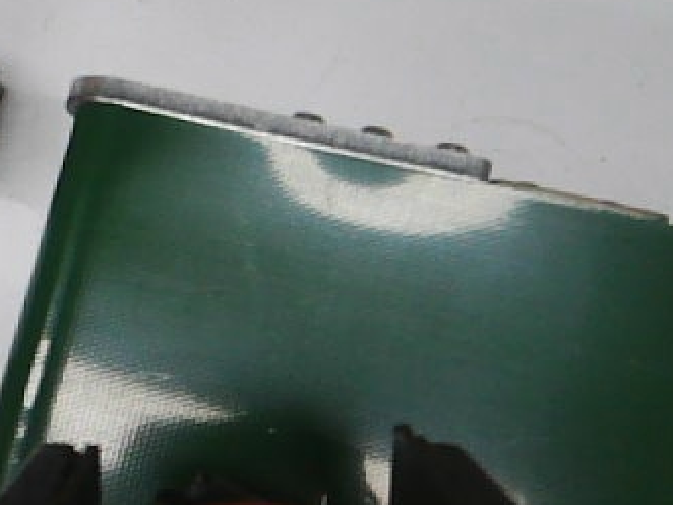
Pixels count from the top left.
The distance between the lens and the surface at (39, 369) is 178 millimeters.
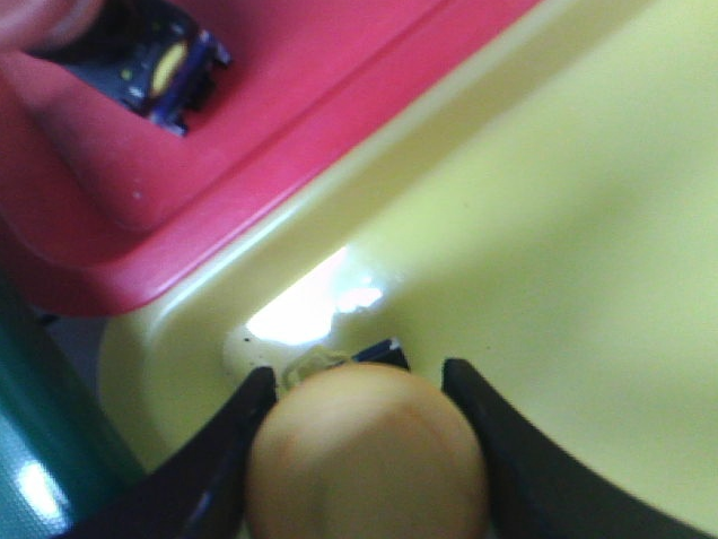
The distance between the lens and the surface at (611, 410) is 170 millimeters.
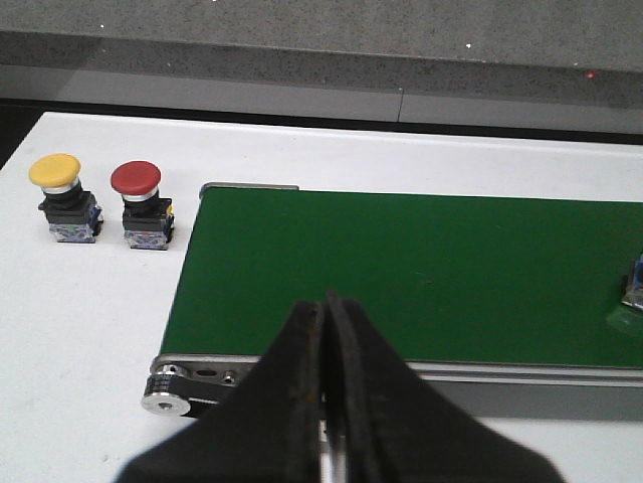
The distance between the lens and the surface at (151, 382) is 284 millimeters.
